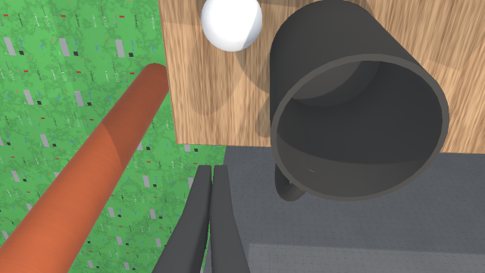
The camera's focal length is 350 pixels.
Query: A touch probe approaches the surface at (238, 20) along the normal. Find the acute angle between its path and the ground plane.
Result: 69 deg
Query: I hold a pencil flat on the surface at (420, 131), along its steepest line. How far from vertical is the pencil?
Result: 0 deg
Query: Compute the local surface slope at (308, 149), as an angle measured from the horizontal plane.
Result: 90 deg
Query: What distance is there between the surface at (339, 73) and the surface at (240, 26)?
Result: 9.0 cm
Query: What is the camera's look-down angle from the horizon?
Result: 57 deg
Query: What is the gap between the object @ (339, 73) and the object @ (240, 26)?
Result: 1.3 cm
